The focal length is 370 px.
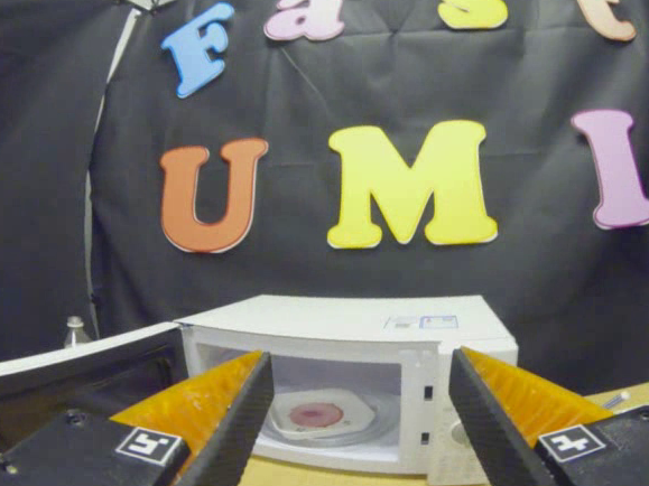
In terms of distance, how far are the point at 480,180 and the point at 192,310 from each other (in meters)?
0.777

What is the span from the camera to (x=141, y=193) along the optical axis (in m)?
0.940

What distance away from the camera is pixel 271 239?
2.876ft

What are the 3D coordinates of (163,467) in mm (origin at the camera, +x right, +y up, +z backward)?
(-39, -61, -66)

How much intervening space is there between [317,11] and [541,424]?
1.106 metres

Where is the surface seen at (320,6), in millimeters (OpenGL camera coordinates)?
(-18, 759, -846)

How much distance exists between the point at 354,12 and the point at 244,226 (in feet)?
2.373

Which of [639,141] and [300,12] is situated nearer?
[639,141]

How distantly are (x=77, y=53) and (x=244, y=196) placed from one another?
3.160 feet

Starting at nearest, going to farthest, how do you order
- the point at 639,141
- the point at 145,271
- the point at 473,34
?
the point at 639,141
the point at 473,34
the point at 145,271

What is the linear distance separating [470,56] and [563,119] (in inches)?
10.99

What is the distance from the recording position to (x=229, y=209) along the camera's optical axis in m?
0.903

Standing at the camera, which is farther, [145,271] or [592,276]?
[145,271]

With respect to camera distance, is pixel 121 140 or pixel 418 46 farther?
pixel 121 140

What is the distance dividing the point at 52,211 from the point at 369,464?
1104 millimetres

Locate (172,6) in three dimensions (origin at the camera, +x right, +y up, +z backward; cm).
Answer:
(-57.0, 98.6, -100.8)

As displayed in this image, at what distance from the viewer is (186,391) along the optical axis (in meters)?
0.116

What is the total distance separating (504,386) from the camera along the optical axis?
11.5cm

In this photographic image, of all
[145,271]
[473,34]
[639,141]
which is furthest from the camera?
[145,271]

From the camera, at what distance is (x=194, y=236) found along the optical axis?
2.991 feet

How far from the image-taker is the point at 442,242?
0.765 metres

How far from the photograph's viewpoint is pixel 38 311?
84.4 cm

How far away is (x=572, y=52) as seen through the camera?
0.643m
